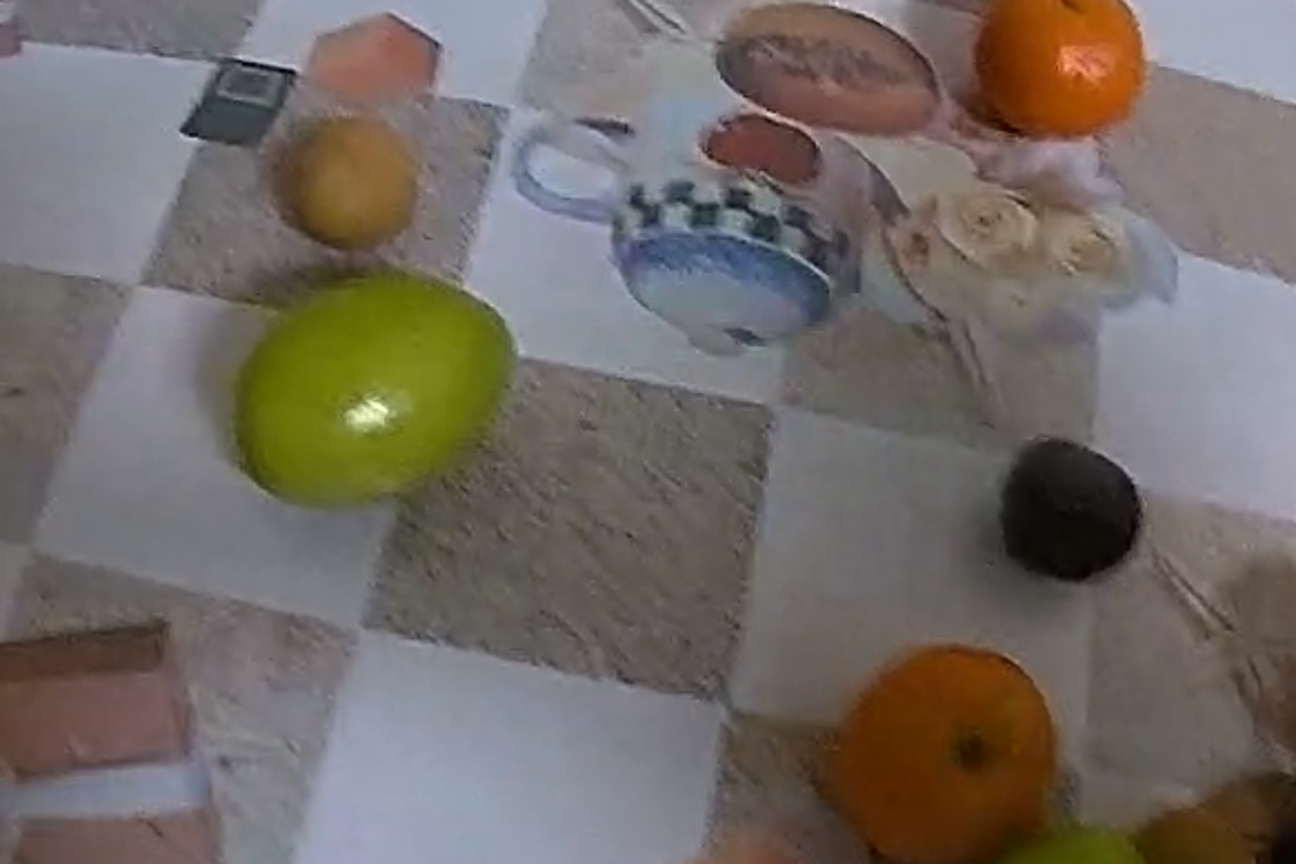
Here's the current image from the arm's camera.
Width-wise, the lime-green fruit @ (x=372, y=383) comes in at 46 millimeters.
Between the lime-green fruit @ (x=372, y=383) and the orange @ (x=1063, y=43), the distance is 172 millimeters.
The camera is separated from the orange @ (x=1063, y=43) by 276 millimeters.
